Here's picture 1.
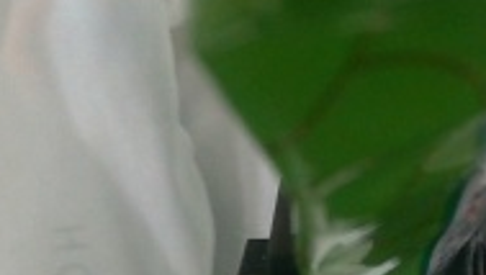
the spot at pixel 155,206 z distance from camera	0.173 m
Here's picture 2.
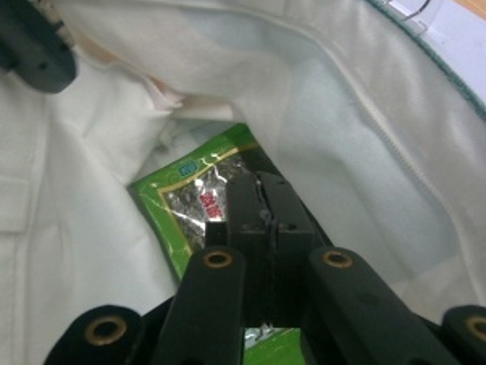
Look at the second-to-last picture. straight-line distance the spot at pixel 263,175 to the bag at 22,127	0.080 m
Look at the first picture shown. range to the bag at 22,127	0.177 m
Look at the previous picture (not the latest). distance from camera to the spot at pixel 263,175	0.209 m
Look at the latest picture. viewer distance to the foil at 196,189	0.235 m
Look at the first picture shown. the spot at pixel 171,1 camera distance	0.192 m
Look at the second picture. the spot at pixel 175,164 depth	0.241 m
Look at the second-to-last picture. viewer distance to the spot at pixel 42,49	0.183 m
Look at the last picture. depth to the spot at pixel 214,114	0.239 m
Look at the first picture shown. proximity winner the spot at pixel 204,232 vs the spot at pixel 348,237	the spot at pixel 348,237
